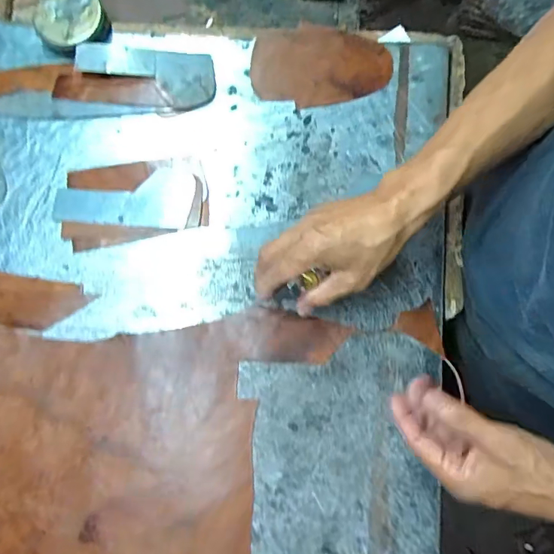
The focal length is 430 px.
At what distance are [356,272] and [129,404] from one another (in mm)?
243

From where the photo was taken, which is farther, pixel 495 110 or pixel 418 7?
pixel 418 7

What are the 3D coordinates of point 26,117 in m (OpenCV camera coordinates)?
(-0.276, -0.175, 0.477)

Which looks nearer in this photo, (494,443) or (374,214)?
(494,443)

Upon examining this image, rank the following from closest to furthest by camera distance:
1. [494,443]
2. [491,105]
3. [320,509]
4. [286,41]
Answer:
[494,443], [491,105], [320,509], [286,41]

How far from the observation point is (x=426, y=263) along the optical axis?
43.4cm

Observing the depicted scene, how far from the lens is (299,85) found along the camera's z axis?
18.67 inches

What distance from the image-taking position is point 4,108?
478 mm

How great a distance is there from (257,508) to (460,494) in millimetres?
177

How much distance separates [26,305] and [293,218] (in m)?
0.28

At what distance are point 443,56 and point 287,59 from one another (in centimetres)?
16.8

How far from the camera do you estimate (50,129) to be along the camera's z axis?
474mm

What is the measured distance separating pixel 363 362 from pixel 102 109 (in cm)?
38.6

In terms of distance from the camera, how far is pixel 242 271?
436 mm

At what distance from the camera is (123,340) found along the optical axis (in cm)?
42.0

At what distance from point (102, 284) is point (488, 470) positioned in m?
0.37

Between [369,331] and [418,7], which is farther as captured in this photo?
[418,7]

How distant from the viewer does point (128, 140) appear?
0.47m

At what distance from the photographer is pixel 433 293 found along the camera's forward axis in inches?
16.76

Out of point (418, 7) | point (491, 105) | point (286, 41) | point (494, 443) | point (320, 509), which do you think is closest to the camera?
point (494, 443)

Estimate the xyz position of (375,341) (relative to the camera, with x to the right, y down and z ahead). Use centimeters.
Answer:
(9.6, 6.2, 41.9)

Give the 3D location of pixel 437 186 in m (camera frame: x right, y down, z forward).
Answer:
(0.124, -0.070, 0.334)

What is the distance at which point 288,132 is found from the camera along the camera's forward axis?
1.538 feet
